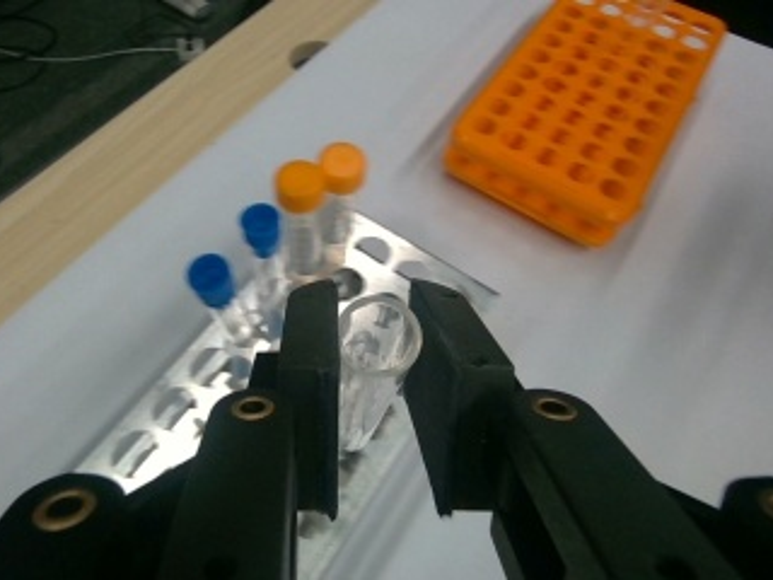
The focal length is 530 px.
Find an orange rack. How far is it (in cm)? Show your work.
Location: (564, 131)
Opposite edges: (507, 60), (669, 141)
Size in the image = √((669 - 507)² + (141 - 60)²) = 181 px
True size ≈ 12.1 cm
Depth = focal length × true size / size in the image = 530 × 12.1 / 181 = 35.4 cm
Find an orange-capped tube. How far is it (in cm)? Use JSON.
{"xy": [300, 189], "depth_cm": 21.0}
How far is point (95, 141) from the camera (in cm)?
41.7
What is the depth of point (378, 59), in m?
0.445
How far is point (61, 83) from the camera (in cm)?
138.3
